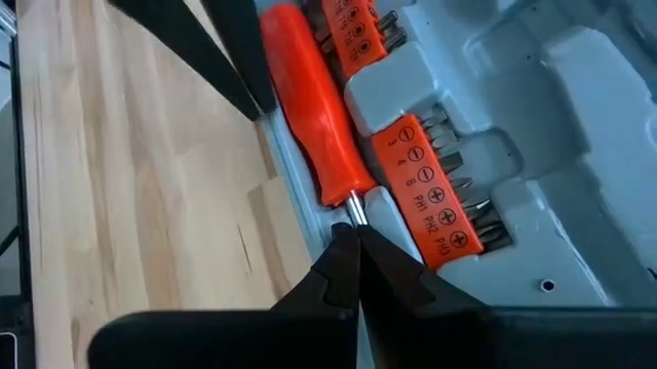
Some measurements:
Question: Can you tell how far the bare shaft at (352, 213) is from the camera? Give it in centimetres. No need to be exact. Just the number.
Answer: 11

Question: From where this photo was taken, how far away is the red-handled screwdriver at (307, 113)? Give it in centimetres. No need to be exact. Just the number.
Answer: 12

Question: Identify the one closer to the camera: pixel (261, 296) or pixel (189, 185).
Answer: pixel (261, 296)

Question: Depth of pixel (163, 267) from the viewer? Give it in centimetres. No need to be exact. Just the number.
Answer: 19

Question: If I'm looking through this camera, how far away is pixel (134, 201)? Give it in centimetres. No need to be exact. Just the number.
Answer: 21

Question: Pixel (150, 66) — depth? Give it in centimetres. No need to be exact. Just the number.
Answer: 22

Question: What's the z-distance of pixel (422, 257) from the camera? Give it in centimetres. No need to be exact. Just the number.
Answer: 11

